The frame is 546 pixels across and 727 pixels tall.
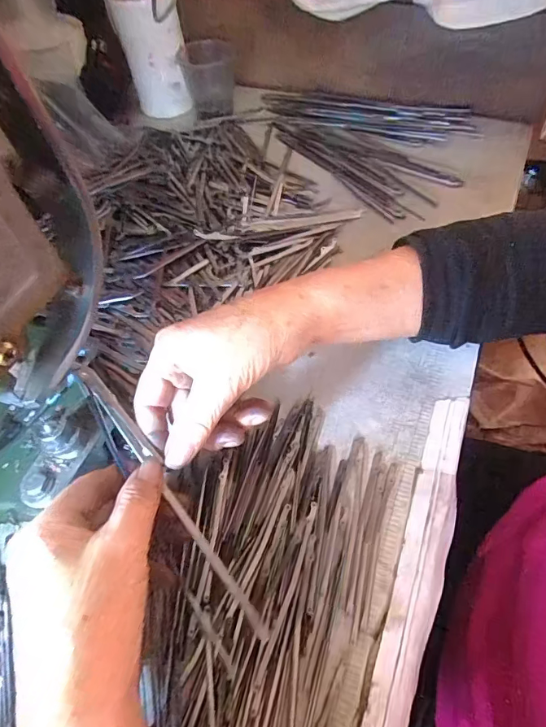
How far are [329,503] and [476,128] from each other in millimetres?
433

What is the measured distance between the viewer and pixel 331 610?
247mm

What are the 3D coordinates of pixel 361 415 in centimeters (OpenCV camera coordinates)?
(6.1, 3.6, 31.0)

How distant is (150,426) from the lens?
0.268 meters

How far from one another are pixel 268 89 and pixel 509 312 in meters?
0.424

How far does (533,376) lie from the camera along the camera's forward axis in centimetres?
48.5

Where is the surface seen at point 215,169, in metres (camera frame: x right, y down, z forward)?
(-0.058, -0.195, 0.458)

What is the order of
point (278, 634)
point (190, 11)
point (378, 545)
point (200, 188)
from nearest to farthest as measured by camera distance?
point (278, 634)
point (378, 545)
point (200, 188)
point (190, 11)

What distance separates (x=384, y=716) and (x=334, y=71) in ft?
1.914

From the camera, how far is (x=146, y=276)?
387mm

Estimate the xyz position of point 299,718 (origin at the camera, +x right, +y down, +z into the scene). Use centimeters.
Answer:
(1.3, 17.6, 22.5)

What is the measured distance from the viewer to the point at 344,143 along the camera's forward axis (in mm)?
481

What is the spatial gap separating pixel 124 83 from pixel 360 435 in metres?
0.482

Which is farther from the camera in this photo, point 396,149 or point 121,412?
point 396,149

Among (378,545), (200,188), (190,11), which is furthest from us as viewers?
(190,11)

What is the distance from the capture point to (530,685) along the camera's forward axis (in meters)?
0.231

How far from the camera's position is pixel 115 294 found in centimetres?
37.4

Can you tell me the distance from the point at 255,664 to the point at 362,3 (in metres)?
0.555

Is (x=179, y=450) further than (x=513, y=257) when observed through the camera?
No

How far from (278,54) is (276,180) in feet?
0.592

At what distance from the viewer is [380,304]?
10.94 inches

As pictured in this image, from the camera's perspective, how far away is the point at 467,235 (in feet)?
0.945
